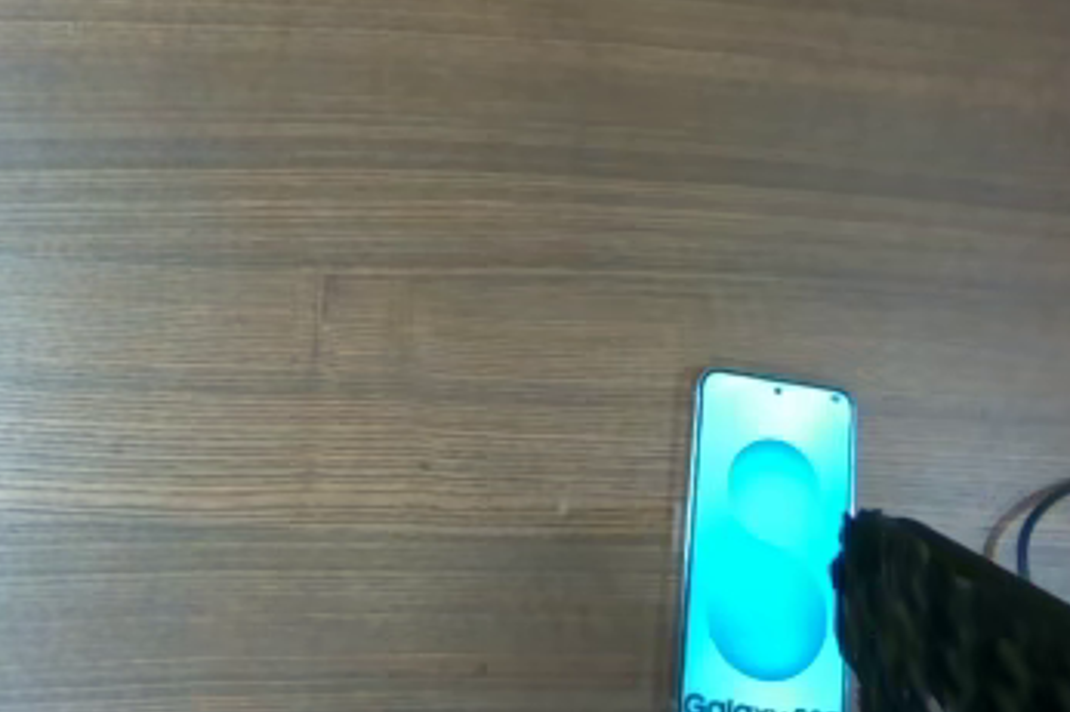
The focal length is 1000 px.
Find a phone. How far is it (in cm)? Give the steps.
Pixel: (763, 682)
Opposite edges: (686, 558), (828, 565)
Size in pixels = √((828 - 686)² + (565 - 558)²) = 142 px
Real size ≈ 6.2 cm
Depth = focal length × real size / size in pixels = 1000 × 6.2 / 142 = 43.7 cm
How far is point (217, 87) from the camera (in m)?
0.44
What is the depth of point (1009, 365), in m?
0.46
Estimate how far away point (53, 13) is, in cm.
44.1
